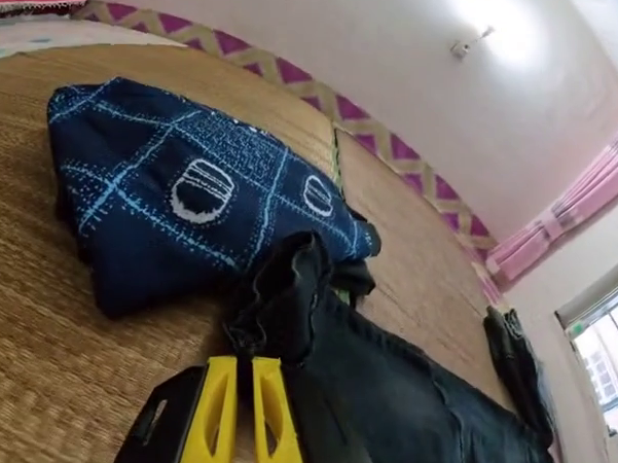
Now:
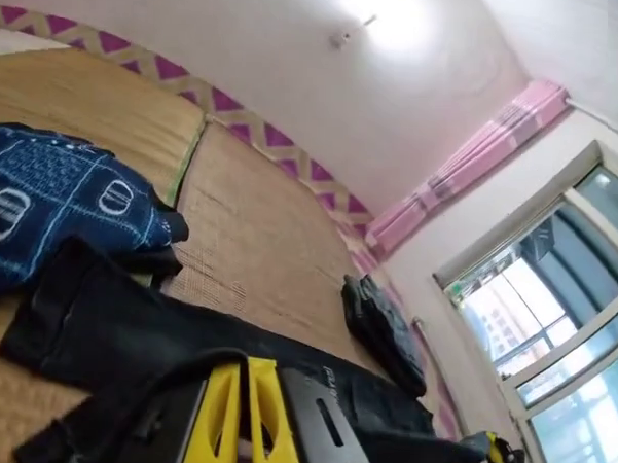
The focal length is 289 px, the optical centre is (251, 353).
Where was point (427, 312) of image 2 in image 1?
[547, 352]
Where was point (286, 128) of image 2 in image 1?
[412, 140]
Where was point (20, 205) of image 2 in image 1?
[224, 182]
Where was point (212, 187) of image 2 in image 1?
[365, 198]
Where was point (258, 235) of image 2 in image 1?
[414, 255]
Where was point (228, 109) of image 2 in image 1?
[354, 117]
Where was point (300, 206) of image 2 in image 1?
[433, 225]
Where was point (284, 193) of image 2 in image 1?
[418, 210]
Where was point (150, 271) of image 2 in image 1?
[348, 287]
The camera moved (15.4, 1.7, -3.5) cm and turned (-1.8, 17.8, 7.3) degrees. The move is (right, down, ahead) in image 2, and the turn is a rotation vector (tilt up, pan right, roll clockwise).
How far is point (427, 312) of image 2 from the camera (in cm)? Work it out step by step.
Same point in image 1: (547, 352)
Lens distortion: too large to triangulate
Depth ≈ 173.0 cm
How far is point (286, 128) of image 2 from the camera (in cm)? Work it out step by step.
Same point in image 1: (412, 140)
Lens distortion: too large to triangulate
Depth ≈ 161.9 cm
